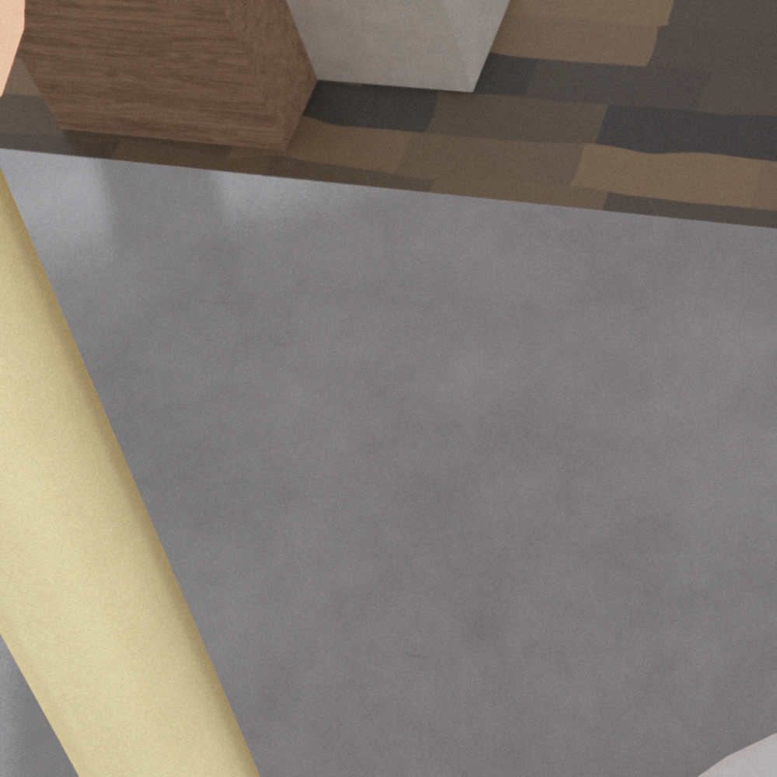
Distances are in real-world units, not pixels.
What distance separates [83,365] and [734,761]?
379mm

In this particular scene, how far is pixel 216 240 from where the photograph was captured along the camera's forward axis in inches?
36.61

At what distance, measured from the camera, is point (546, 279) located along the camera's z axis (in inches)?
34.13

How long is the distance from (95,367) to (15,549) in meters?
0.512

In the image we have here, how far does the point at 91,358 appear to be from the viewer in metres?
0.907

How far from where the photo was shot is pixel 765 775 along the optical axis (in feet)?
2.275

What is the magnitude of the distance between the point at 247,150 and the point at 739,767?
1.602 metres

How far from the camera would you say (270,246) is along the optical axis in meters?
0.919

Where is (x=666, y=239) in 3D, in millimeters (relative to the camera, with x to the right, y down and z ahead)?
(121, -65, 863)

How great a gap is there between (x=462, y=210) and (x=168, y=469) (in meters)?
0.179

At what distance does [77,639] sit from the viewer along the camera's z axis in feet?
1.379

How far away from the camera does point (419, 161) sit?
214.5 cm

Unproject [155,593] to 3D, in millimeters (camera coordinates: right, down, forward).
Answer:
(-51, 44, 430)

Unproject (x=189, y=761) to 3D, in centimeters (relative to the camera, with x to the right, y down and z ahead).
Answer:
(-4.6, 8.7, 46.4)

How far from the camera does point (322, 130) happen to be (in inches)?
86.93

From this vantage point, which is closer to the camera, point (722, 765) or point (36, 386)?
point (36, 386)

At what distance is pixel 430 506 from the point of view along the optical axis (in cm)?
81.4

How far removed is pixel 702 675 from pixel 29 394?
1.393 ft

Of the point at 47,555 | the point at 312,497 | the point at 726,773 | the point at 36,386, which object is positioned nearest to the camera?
the point at 36,386

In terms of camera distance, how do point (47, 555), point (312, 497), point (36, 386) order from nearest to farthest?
point (36, 386) → point (47, 555) → point (312, 497)

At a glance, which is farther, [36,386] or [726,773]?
[726,773]
